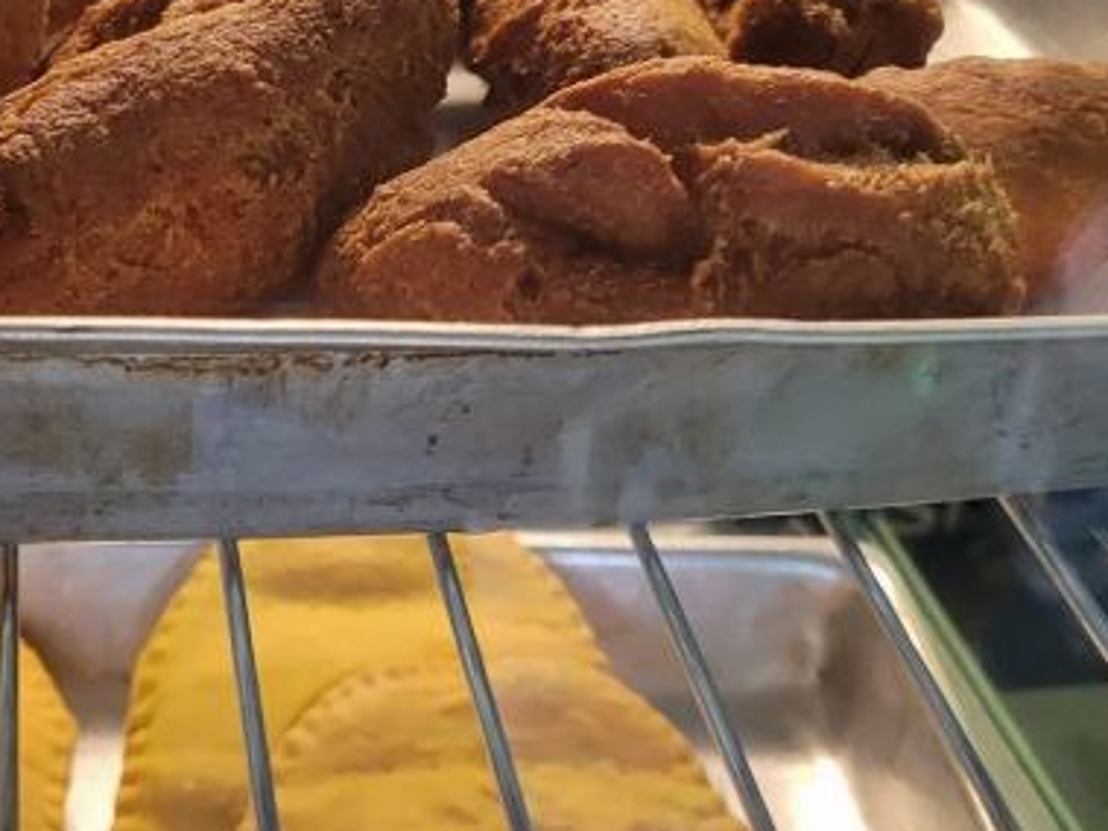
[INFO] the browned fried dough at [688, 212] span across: 5 cm
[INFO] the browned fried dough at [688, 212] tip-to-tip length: 13 cm
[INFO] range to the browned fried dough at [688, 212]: 50 cm
